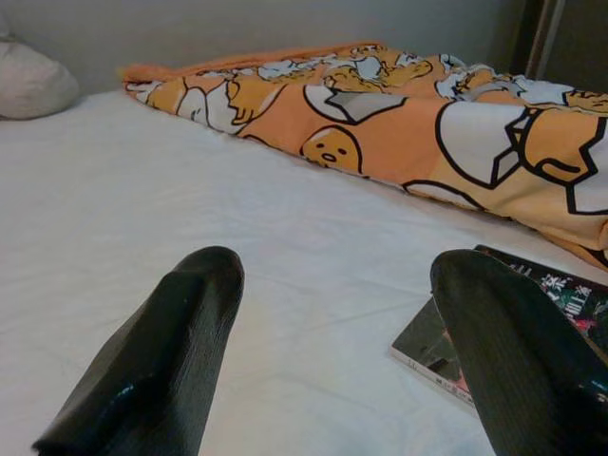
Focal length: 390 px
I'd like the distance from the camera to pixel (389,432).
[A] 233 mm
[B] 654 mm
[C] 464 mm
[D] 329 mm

[A] 233 mm

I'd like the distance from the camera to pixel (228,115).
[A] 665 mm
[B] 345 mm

[A] 665 mm

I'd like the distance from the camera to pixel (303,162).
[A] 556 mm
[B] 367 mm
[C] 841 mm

[A] 556 mm

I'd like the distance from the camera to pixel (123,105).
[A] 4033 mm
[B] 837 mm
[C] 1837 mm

[B] 837 mm

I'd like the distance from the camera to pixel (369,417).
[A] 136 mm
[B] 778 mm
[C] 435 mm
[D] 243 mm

[D] 243 mm

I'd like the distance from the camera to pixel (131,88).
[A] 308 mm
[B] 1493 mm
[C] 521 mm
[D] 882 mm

[D] 882 mm

